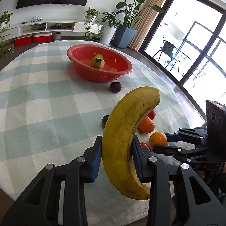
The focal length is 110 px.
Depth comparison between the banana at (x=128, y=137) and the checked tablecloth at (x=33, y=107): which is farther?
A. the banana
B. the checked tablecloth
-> B. the checked tablecloth
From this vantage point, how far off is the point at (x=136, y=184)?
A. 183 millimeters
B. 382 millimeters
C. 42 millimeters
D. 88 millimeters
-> D. 88 millimeters
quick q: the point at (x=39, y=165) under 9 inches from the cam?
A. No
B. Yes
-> B. Yes
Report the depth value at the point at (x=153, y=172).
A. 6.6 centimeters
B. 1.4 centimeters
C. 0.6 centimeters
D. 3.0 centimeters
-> A. 6.6 centimeters
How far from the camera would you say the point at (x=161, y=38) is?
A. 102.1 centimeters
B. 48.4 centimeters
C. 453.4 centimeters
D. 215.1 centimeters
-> D. 215.1 centimeters
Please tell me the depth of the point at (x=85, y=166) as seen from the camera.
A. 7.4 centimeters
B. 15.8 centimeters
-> A. 7.4 centimeters
